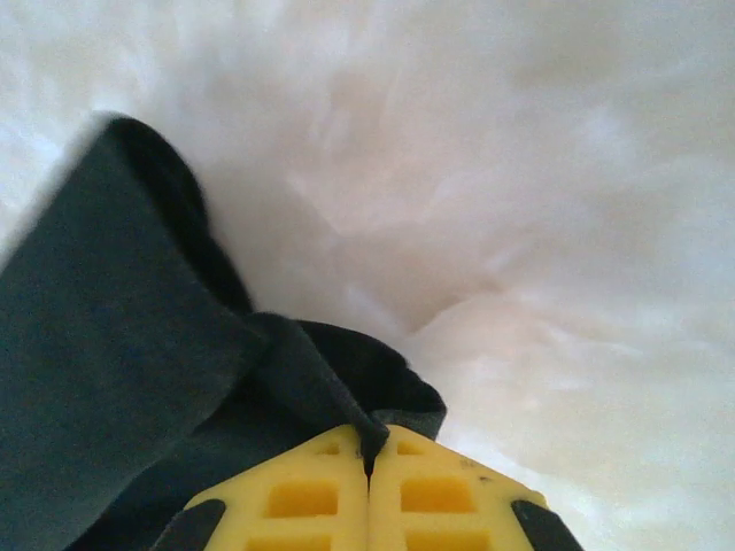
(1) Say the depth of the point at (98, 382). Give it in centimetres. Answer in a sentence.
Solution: From the lens, the point at (98, 382) is about 17.1 centimetres away.
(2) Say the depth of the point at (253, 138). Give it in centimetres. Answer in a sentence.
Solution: From the lens, the point at (253, 138) is about 15.8 centimetres away.
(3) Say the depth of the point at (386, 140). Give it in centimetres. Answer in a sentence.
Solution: From the lens, the point at (386, 140) is about 14.3 centimetres away.
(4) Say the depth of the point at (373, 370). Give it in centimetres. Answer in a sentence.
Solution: From the lens, the point at (373, 370) is about 14.0 centimetres away.
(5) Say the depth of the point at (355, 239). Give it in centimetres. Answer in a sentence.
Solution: From the lens, the point at (355, 239) is about 14.8 centimetres away.
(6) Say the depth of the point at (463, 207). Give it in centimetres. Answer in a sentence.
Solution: From the lens, the point at (463, 207) is about 13.7 centimetres away.
